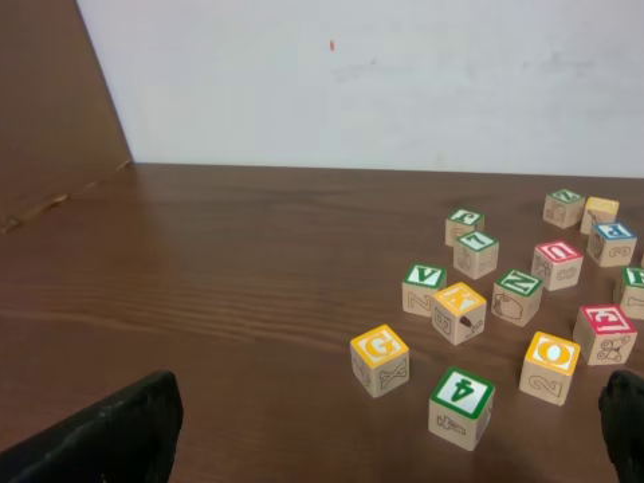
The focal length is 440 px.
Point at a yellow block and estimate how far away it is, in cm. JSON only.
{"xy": [379, 346], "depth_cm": 29.0}
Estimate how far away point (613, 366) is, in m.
0.306
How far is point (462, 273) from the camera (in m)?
0.407
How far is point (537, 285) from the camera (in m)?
0.340
